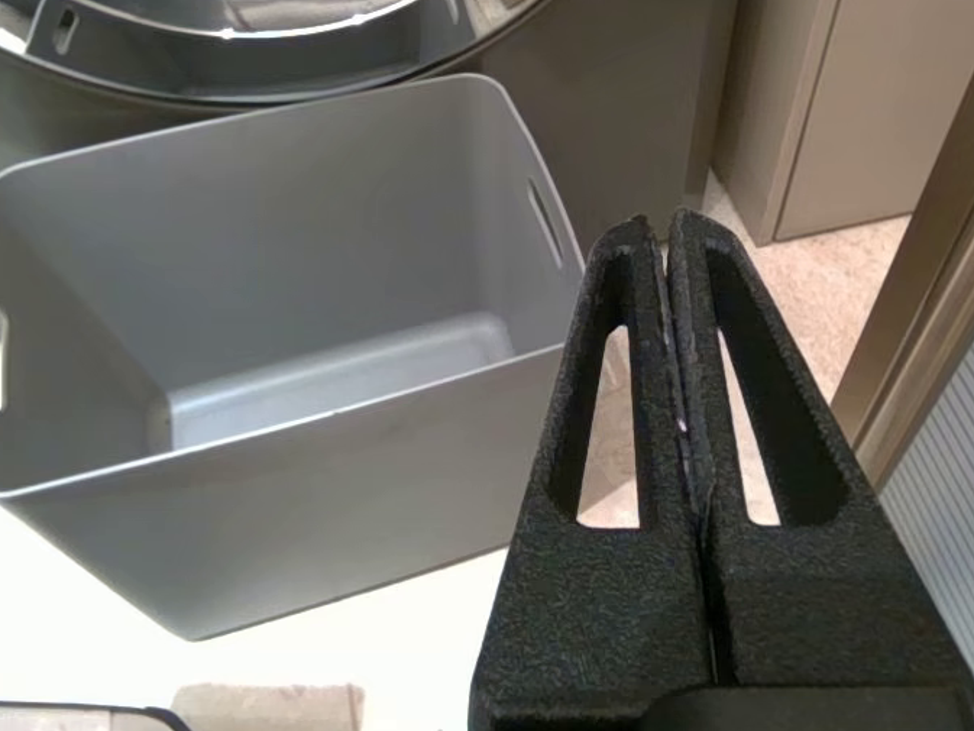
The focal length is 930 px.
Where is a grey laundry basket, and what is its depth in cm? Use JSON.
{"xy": [269, 284], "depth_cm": 77.1}
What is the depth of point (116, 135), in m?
0.66
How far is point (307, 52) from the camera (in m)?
0.62
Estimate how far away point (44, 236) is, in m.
0.65
